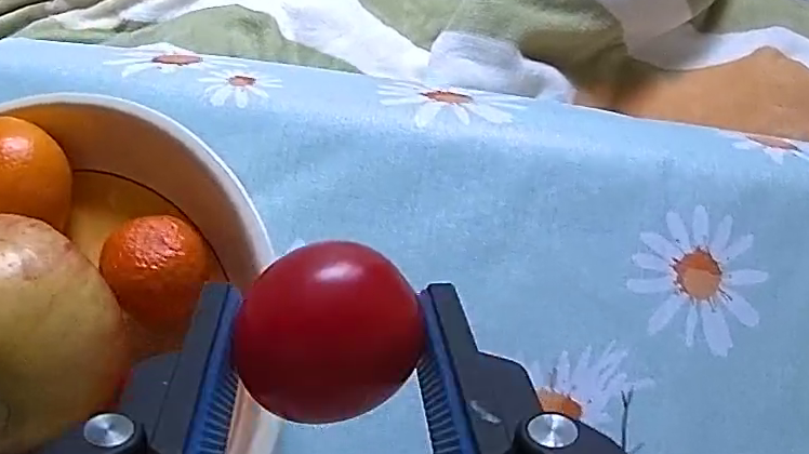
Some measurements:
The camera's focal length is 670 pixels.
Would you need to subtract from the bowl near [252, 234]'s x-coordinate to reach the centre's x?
no

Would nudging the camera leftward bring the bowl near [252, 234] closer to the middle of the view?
yes

